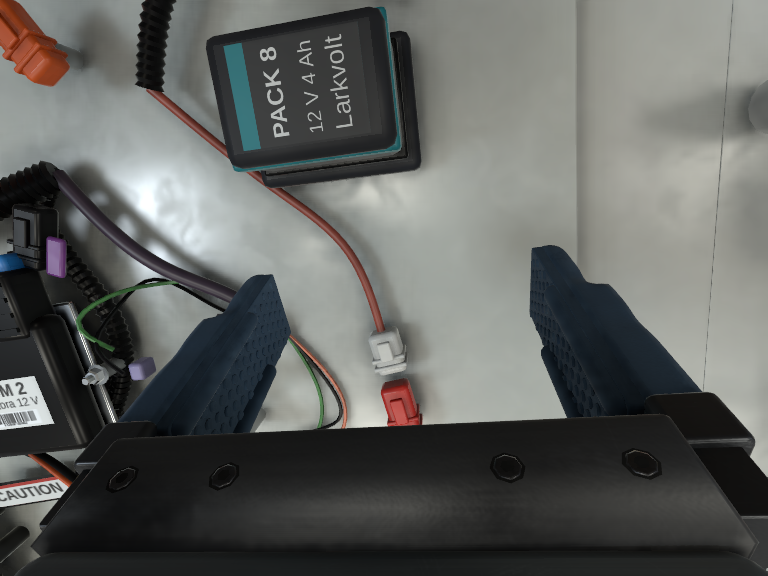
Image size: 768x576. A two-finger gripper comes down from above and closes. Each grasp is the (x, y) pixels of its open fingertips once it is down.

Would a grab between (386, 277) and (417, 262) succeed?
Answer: No

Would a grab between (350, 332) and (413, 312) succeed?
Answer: Yes

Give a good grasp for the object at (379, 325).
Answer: [[343, 276], [379, 256]]

